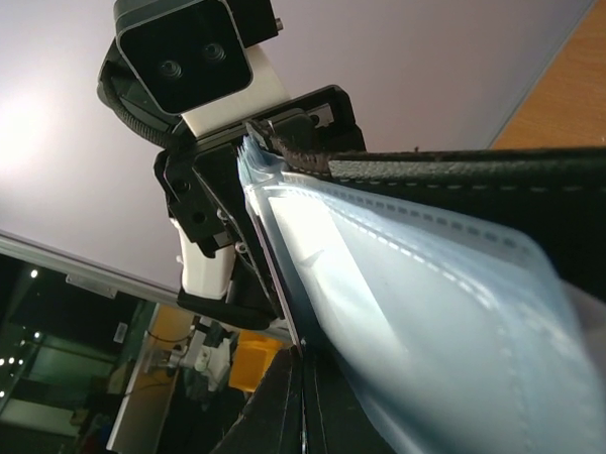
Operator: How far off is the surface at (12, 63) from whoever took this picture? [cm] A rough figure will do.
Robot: 64 cm
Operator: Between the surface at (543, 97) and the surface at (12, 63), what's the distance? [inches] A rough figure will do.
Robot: 37 in
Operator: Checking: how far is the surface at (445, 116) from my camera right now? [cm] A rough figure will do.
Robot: 84 cm
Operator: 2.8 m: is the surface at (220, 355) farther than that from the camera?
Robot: no
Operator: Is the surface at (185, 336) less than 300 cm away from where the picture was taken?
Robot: yes
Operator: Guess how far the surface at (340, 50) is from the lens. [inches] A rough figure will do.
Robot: 29 in
